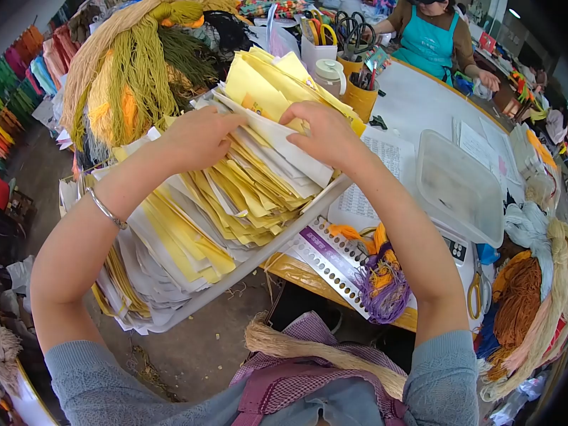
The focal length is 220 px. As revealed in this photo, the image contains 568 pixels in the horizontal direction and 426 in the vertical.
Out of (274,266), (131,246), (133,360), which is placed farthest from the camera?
(133,360)

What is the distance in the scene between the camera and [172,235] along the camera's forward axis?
28.6cm

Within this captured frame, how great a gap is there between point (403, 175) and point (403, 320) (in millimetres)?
330

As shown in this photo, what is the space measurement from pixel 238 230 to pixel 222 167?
99mm

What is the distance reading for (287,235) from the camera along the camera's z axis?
316mm

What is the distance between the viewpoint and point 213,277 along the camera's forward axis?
29.5 cm

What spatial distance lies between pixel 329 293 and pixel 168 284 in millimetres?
276

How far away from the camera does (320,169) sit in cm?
33.5

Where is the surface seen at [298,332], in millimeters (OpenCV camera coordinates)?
(40, 298, 494)

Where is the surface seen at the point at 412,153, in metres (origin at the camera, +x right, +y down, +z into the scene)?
(0.343, -0.155, 0.499)

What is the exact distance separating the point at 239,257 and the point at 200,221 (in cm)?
7.7

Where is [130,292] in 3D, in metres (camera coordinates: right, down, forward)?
(-0.199, 0.105, 0.225)

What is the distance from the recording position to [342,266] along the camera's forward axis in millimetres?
399

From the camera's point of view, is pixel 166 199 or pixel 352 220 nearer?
pixel 166 199

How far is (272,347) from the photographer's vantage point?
1.457ft

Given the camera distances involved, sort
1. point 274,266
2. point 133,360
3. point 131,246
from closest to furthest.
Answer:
1. point 131,246
2. point 274,266
3. point 133,360

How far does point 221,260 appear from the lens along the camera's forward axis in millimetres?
284

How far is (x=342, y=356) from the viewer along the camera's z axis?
1.408ft

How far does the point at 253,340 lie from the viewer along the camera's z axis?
1.577ft

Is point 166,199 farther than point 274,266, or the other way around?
point 274,266

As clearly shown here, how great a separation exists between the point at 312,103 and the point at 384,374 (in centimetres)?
61.1

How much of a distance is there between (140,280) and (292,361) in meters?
0.38
